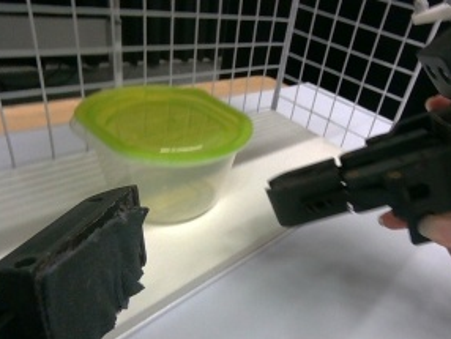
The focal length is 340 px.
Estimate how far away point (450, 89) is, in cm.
16.6
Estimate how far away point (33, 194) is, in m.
0.225
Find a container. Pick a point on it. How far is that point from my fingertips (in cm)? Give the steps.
Where the fingertips would meet: at (305, 212), depth ≈ 11.4 cm
Container: at (166, 134), depth ≈ 23.8 cm
Forward = object depth - fingertip depth = 23.8 - 11.4 = 12.4 cm
Right of the fingertips ≈ -8.6 cm
Down from the fingertips ≈ -4.6 cm
Straight-line distance = √(forward² + right² + down²) = √(12.4² + (-8.6)² + (-4.6)²) = 15.8 cm
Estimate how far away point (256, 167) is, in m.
0.316
